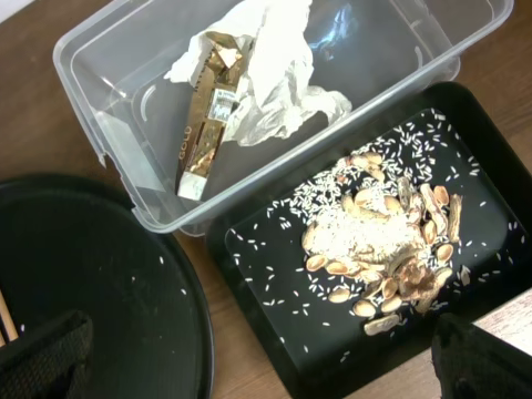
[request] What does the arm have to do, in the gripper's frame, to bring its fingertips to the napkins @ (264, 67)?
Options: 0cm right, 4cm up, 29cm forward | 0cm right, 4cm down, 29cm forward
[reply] 0cm right, 4cm up, 29cm forward
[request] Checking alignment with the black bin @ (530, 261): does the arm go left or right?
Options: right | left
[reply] right
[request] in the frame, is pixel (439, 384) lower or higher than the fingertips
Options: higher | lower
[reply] lower
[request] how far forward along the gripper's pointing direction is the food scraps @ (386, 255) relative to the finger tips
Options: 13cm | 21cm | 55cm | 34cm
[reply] 21cm
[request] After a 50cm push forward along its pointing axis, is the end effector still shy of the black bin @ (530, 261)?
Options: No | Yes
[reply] No
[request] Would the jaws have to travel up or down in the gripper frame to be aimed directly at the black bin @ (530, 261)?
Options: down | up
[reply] down
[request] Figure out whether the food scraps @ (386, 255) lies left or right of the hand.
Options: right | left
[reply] right
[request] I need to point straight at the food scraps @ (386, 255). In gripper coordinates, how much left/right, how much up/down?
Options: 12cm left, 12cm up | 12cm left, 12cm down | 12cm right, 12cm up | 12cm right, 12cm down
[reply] 12cm right, 12cm down
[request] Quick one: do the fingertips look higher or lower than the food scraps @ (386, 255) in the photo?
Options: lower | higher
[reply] lower
